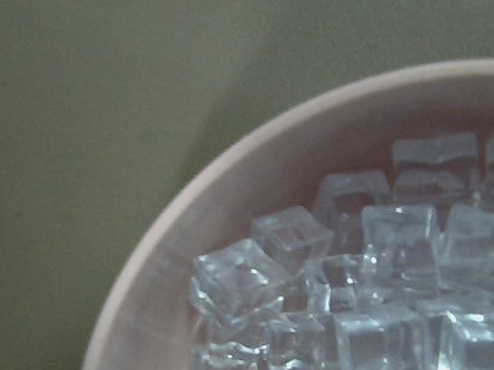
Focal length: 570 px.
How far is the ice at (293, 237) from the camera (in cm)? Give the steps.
Physical size ~ 2.1 cm
Edges: (267, 215), (315, 256)
Apparent size = sqrt((315 - 267)**2 + (256 - 215)**2) = 63 px
Distance = focal length * physical size / apparent size = 570 * 2.1 / 63 = 19.0 cm
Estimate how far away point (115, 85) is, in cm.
23.2
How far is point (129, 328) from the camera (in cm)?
15.1
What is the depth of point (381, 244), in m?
0.170
